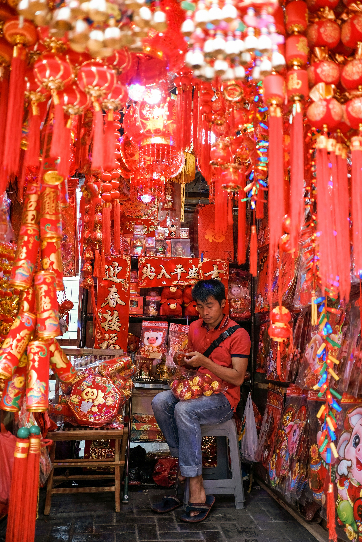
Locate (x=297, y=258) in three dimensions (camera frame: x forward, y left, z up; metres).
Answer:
(2.60, -0.69, 0.07)

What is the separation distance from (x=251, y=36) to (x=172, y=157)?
998 mm

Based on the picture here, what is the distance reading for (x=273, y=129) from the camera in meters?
1.20

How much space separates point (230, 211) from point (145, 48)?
701 mm

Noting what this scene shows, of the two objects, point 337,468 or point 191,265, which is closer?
point 337,468

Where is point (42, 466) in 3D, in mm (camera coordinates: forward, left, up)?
(2482, 784, -1106)

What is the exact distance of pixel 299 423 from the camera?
2.66 metres

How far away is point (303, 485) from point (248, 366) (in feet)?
5.46

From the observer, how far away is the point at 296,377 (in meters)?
2.78

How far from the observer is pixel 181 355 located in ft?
9.81

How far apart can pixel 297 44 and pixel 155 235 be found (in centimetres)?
303

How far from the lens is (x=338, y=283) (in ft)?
4.40

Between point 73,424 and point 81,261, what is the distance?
120 centimetres

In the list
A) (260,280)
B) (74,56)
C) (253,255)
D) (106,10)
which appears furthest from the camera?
(260,280)

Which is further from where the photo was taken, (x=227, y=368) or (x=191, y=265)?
(x=191, y=265)

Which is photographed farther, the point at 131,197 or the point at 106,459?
the point at 131,197

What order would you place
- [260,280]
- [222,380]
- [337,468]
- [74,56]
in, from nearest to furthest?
[74,56], [337,468], [222,380], [260,280]

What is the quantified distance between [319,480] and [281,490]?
49 cm

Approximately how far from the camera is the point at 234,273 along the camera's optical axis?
4.10 meters

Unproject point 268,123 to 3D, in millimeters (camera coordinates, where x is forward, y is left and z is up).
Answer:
(1332, -266, 449)

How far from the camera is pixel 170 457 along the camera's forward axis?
3.45m

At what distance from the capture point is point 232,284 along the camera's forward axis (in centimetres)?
403

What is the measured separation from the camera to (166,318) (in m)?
3.97
